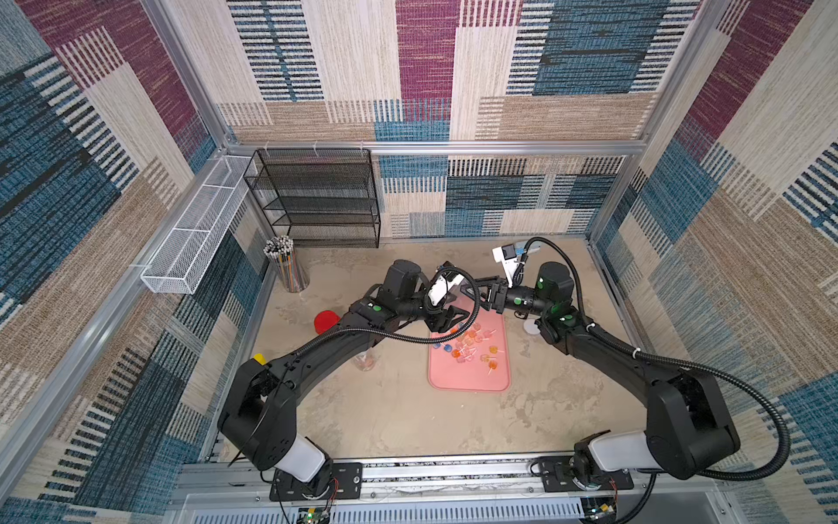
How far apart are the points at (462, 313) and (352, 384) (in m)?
0.384
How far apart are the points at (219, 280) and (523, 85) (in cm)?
97.3
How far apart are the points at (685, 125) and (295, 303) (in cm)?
118.7
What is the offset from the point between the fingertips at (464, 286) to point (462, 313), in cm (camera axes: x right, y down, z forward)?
-0.7, 5.9, -3.2
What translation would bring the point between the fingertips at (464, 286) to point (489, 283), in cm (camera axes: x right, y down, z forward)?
4.7, -0.8, -6.5
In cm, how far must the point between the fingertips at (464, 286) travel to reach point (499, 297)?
10.0
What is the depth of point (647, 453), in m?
0.506
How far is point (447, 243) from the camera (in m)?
1.245
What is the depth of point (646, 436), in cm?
47.7
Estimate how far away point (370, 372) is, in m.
0.928
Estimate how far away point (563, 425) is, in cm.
82.8
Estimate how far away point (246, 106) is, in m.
0.877
